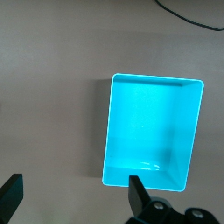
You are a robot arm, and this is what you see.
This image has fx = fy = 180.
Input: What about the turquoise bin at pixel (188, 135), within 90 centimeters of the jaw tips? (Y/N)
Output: Y.
